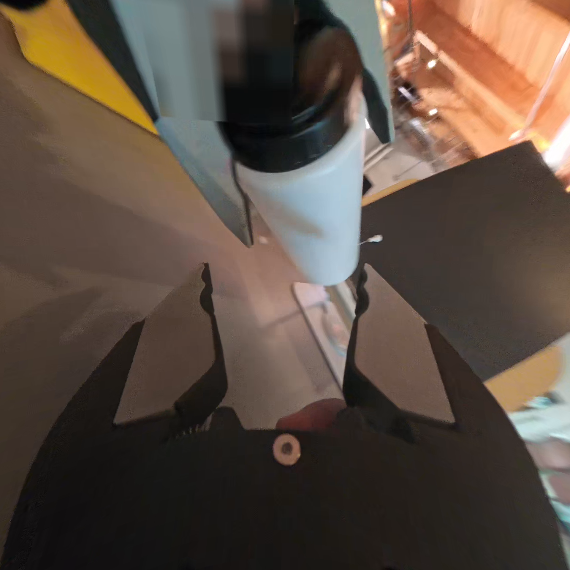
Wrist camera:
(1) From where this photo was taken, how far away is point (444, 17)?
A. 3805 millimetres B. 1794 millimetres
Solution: A
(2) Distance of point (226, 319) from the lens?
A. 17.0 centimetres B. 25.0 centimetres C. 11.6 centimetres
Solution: B
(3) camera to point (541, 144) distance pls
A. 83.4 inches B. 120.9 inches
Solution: B
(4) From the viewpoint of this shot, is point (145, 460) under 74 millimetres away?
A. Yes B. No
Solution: A
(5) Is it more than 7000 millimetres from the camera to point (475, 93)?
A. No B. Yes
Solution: A
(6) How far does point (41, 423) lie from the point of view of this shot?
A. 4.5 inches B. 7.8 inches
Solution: A
